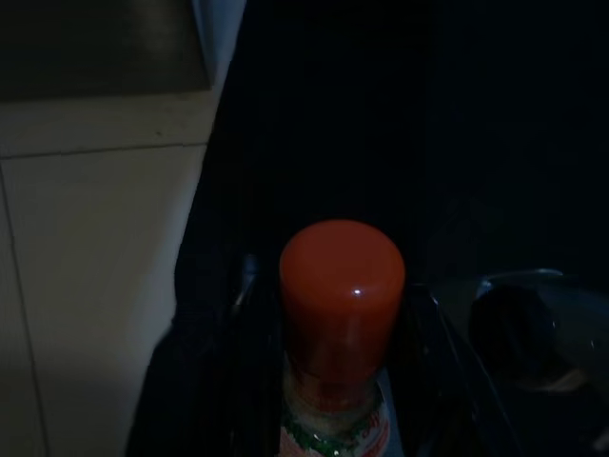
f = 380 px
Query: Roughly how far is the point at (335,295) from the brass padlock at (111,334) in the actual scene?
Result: I can't answer that: there isn't a brass padlock in the photo.
Query: depth of the red cap
Result: I'd say 69 millimeters.
Query: How much distance separates the camera from the point at (367,318)?
Result: 70 millimeters from the camera.
